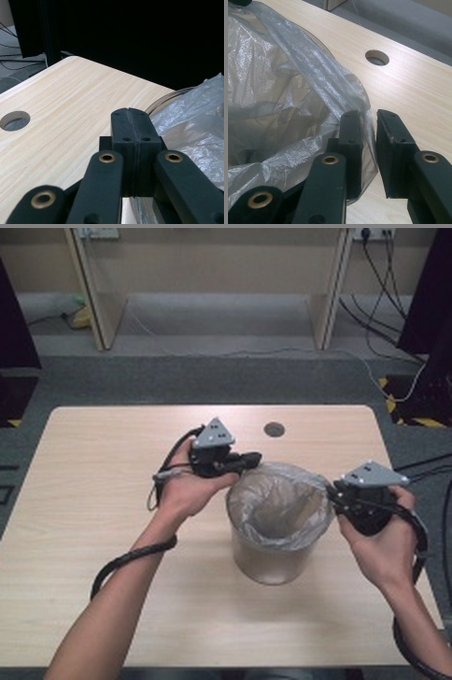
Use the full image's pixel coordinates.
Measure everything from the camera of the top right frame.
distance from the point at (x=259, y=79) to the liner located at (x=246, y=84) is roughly 9 mm
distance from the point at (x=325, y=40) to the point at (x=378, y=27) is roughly 1520 mm
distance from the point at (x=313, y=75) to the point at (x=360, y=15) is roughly 1924 mm
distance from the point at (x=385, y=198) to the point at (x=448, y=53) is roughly 1789 mm
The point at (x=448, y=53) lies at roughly 1681 mm from the camera.
